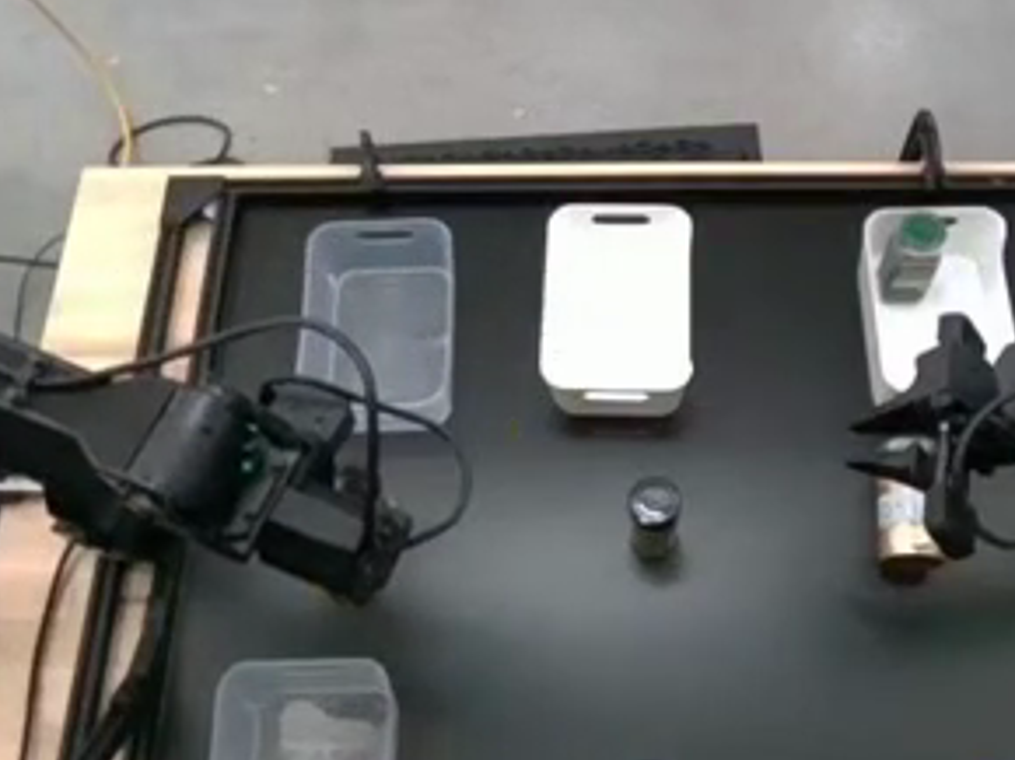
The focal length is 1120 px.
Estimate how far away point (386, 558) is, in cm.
74.9
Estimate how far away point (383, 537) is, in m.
0.68
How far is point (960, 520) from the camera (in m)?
0.75
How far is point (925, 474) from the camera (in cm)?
79.1
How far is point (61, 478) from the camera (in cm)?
85.2
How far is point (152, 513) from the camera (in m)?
0.59
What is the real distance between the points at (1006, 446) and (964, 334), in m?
0.10
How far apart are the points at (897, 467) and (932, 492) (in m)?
0.05
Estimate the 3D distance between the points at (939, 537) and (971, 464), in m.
0.07
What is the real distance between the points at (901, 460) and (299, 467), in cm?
42.1
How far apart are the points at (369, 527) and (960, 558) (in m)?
0.40
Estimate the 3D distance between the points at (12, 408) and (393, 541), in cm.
24.9
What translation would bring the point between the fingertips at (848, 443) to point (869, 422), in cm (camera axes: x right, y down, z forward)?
1.6, -1.6, 0.0
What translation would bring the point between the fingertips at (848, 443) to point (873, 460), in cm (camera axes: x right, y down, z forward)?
1.2, 1.0, -3.3
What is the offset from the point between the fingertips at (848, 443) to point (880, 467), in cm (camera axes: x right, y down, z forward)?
1.5, 1.4, -4.2
